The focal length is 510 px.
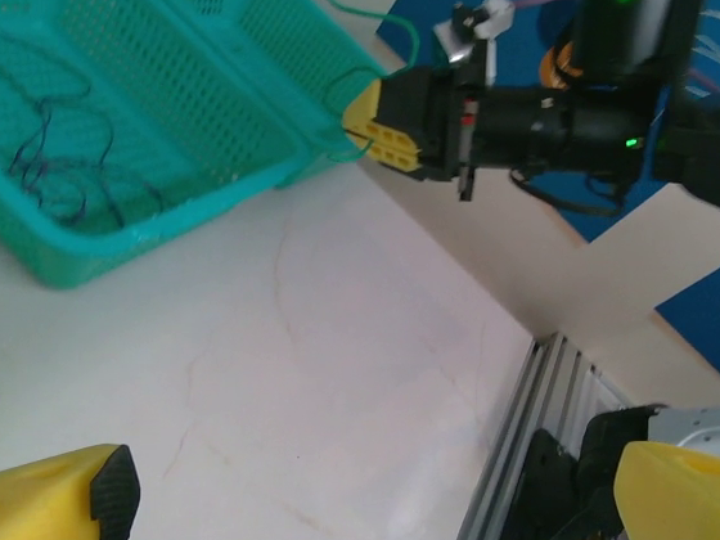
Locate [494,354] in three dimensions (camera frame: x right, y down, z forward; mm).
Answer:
(168, 105, 628)

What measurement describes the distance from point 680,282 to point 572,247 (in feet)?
0.460

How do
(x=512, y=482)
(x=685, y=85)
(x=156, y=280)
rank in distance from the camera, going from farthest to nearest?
(x=512, y=482) > (x=156, y=280) > (x=685, y=85)

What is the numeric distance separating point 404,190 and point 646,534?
28.47 inches

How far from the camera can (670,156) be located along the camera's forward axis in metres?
0.296

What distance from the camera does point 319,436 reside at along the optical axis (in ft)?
1.382

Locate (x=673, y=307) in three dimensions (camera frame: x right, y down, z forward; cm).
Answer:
(41.9, 5.1, 66.5)

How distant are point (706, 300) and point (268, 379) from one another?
1.872ft

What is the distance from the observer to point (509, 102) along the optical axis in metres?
0.328

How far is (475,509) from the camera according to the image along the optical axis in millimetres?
465

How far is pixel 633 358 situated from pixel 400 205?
403mm

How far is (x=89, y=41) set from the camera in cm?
52.2

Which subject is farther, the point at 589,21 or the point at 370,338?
the point at 370,338

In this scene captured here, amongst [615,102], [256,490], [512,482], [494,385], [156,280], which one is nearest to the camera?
[615,102]

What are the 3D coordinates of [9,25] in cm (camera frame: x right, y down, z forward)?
(-34.3, -23.9, 50.0)

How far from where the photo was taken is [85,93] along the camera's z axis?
0.503m

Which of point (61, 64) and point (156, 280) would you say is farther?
point (61, 64)

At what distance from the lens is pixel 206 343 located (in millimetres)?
416

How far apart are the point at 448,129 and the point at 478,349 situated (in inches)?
14.40

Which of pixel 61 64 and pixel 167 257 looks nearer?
pixel 167 257

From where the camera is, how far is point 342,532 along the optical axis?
381mm

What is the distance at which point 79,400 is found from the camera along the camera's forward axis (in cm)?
33.7

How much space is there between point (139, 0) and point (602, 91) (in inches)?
16.77
